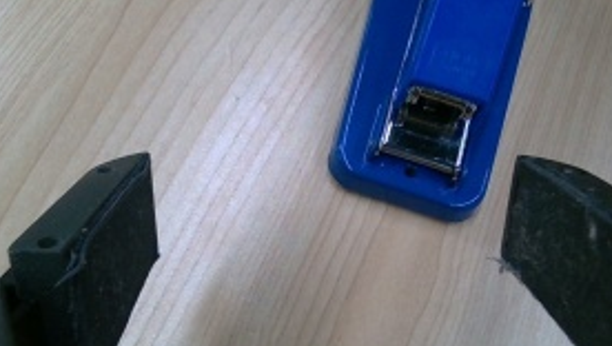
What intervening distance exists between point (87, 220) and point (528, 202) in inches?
3.10

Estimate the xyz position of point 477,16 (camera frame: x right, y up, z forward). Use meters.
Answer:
(0.047, 0.043, 0.133)

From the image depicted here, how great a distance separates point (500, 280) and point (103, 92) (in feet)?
0.469

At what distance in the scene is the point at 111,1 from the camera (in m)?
0.177

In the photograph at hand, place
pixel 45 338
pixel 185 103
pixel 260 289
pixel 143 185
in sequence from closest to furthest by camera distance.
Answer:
pixel 45 338 → pixel 143 185 → pixel 260 289 → pixel 185 103

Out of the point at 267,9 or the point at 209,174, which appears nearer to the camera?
the point at 209,174

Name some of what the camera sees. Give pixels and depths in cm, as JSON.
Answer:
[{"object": "blue stapler", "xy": [449, 32], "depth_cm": 13.3}]

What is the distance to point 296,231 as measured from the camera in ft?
0.490

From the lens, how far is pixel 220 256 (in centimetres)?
14.5

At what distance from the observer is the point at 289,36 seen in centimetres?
17.7

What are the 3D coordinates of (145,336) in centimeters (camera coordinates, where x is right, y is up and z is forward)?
(-4.6, -4.7, 13.5)

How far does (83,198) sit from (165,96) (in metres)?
0.088

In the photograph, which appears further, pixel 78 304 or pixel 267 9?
pixel 267 9

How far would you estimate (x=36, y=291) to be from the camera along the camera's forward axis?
6.7 cm

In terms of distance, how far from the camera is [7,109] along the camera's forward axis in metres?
0.157

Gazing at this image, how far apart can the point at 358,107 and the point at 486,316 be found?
0.244 ft

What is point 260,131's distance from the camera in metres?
0.161

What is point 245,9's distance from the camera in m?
0.180
